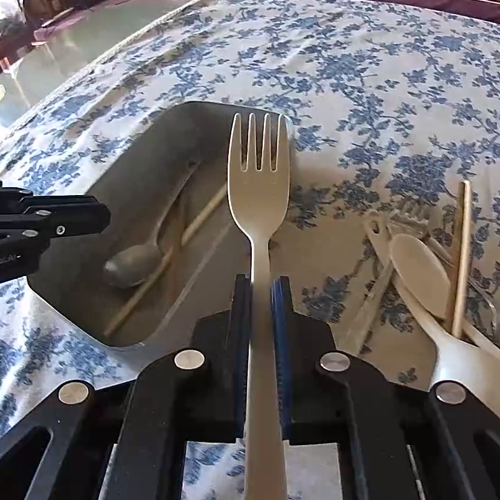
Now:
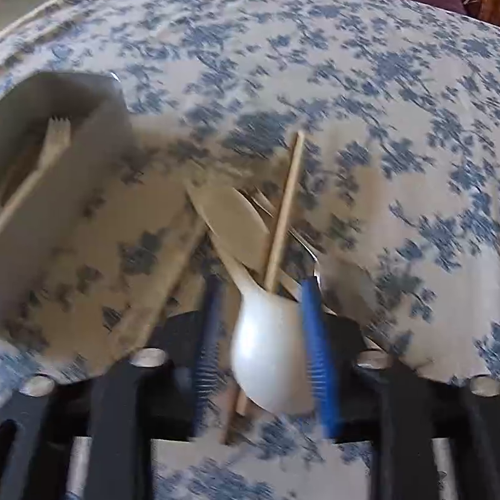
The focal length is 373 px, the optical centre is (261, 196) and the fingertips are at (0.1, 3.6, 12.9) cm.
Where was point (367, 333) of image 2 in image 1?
out of view
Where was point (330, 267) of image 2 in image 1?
[499, 312]
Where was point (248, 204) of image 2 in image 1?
[430, 253]
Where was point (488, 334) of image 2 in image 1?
out of view
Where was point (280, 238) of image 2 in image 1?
[462, 287]
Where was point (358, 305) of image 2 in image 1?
out of view
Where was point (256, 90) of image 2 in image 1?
[408, 130]
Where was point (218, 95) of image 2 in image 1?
[373, 135]
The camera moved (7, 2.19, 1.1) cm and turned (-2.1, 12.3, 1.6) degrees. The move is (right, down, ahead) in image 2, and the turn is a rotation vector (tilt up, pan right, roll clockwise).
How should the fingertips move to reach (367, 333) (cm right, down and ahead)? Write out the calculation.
In image 1: out of view, so can't triangulate
Depth ≈ 19.1 cm
Right of the camera ≈ 5.9 cm
Down from the camera ≈ 7.6 cm
Offset = (right, down, depth) - fingertips = (5.9, 7.6, 19.1) - (0.1, 3.6, 12.9) = (5.8, 4.0, 6.2) cm
Would the fingertips close on that exact spot? no
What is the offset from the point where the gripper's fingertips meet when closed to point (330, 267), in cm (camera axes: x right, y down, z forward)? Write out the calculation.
In image 1: (499, 312)
Lens distortion: too large to triangulate
Depth ≈ 22.0 cm
Right of the camera = (x - centre x) * depth / focal length = (330 - 261) * 22.0 / 373 = 4.1 cm
Down from the camera = (y - centre y) * depth / focal length = (267 - 196) * 22.0 / 373 = 4.2 cm
Offset = (right, down, depth) - fingertips = (4.1, 4.2, 22.0) - (0.1, 3.6, 12.9) = (4.0, 0.6, 9.1) cm
Would the fingertips close on that exact spot? no
